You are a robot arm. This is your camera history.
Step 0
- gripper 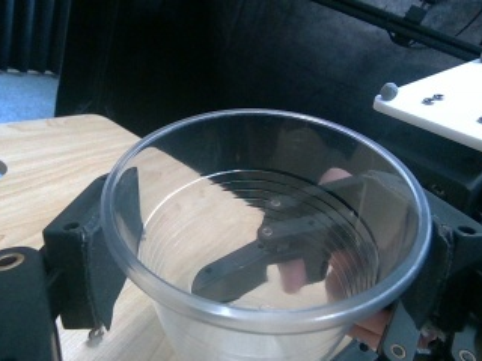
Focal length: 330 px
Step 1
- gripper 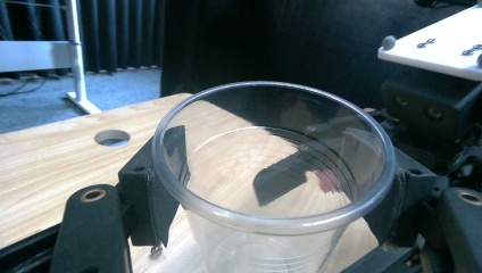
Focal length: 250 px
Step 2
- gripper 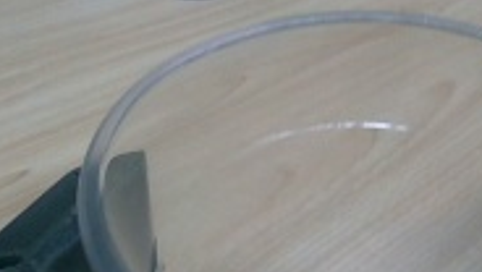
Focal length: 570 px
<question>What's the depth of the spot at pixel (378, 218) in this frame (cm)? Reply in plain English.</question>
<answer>The image puts the spot at pixel (378, 218) at a depth of 18.1 centimetres.</answer>
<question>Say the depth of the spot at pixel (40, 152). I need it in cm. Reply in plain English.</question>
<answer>The z-distance from the camera to the spot at pixel (40, 152) is 22.8 centimetres.</answer>
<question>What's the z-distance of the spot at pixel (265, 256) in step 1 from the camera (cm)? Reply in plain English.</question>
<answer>The range from the camera to the spot at pixel (265, 256) in step 1 is 7.0 centimetres.</answer>
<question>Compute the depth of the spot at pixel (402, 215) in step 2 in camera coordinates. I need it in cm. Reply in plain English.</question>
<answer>Measured from the camera, the spot at pixel (402, 215) in step 2 is 17.9 centimetres away.</answer>
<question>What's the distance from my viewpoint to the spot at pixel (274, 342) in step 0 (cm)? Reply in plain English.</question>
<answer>The spot at pixel (274, 342) in step 0 is at a depth of 6.5 centimetres.</answer>
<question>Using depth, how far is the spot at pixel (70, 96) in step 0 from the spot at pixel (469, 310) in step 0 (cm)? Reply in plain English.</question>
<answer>The real-world distance between the spot at pixel (70, 96) in step 0 and the spot at pixel (469, 310) in step 0 is approximately 160.5 centimetres.</answer>
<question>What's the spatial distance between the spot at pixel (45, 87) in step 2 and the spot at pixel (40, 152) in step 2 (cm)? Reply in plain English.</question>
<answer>The spot at pixel (45, 87) in step 2 and the spot at pixel (40, 152) in step 2 are 4.7 centimetres apart.</answer>
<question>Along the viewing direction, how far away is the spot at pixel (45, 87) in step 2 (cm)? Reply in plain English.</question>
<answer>The spot at pixel (45, 87) in step 2 sits 26.4 centimetres from the camera.</answer>
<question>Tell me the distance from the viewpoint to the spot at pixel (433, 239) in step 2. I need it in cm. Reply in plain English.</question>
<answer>Relative to the camera, the spot at pixel (433, 239) in step 2 sits at a depth of 17.1 centimetres.</answer>
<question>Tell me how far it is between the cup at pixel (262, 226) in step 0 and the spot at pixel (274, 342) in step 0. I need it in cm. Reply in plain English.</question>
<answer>The distance separating the cup at pixel (262, 226) in step 0 and the spot at pixel (274, 342) in step 0 is roughly 7.8 centimetres.</answer>
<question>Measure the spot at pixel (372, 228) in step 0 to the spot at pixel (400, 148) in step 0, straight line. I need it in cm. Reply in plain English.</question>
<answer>The Euclidean distance from the spot at pixel (372, 228) in step 0 to the spot at pixel (400, 148) in step 0 measures 7.5 centimetres.</answer>
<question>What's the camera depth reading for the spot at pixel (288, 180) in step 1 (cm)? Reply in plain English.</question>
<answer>The spot at pixel (288, 180) in step 1 sits 14.8 centimetres from the camera.</answer>
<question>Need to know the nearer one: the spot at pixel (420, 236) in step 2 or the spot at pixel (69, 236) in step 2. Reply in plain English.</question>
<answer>For the spot at pixel (420, 236) in step 2 versus the spot at pixel (69, 236) in step 2, closer to the camera is the spot at pixel (69, 236) in step 2.</answer>
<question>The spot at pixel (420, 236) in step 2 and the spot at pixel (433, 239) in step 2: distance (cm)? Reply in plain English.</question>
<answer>distance from the spot at pixel (420, 236) in step 2 to the spot at pixel (433, 239) in step 2 is roughly 0.4 centimetres</answer>
